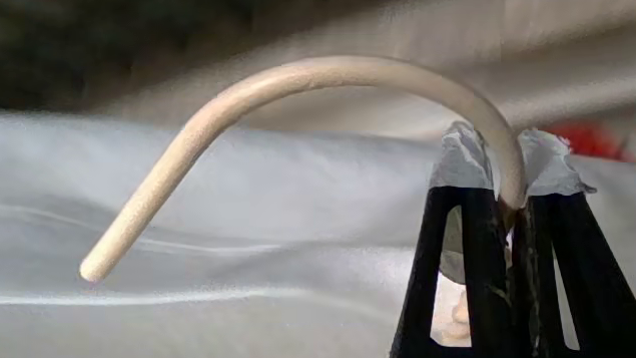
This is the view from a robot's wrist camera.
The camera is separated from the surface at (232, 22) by 92 centimetres.
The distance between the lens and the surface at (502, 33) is 65 centimetres.
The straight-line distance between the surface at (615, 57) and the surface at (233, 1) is 49 centimetres.
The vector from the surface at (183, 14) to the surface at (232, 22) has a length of 7 centimetres.
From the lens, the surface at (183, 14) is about 93 centimetres away.
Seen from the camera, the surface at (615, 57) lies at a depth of 65 centimetres.
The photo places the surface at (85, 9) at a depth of 96 centimetres.
